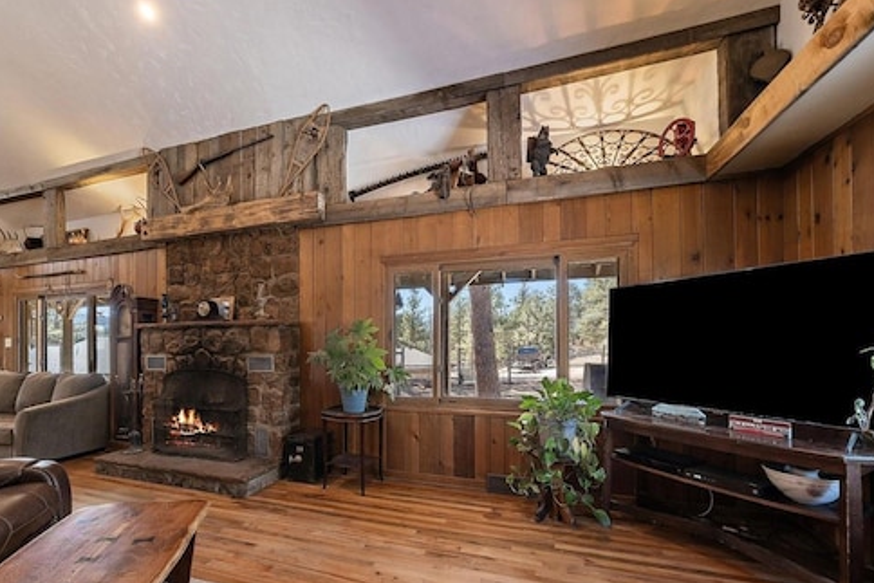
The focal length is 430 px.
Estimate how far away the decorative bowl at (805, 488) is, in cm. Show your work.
Edge pixels: (763, 472), (840, 485)
True size ≈ 36.4 cm
Apparent size = √((840 - 763)² + (485 - 472)²) = 78 px
Distance = focal length × true size / apparent size = 430 × 36.4 / 78 = 200.7 cm
